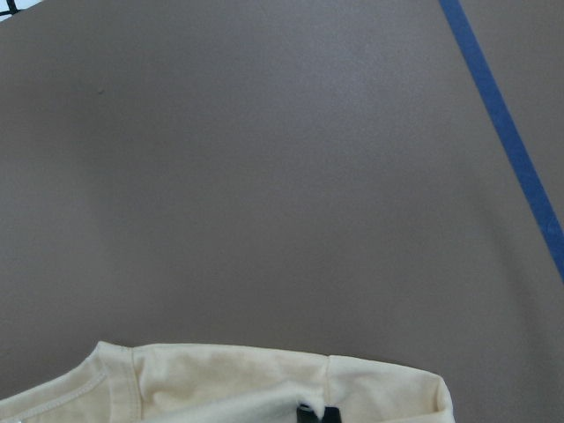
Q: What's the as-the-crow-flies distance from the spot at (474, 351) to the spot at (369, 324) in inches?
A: 2.2
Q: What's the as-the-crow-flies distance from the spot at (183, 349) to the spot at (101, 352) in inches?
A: 2.0
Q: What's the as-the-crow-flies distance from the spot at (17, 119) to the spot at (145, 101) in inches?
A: 3.6
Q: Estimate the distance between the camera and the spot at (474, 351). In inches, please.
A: 8.4
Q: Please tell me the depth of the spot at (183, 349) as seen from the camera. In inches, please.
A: 9.2
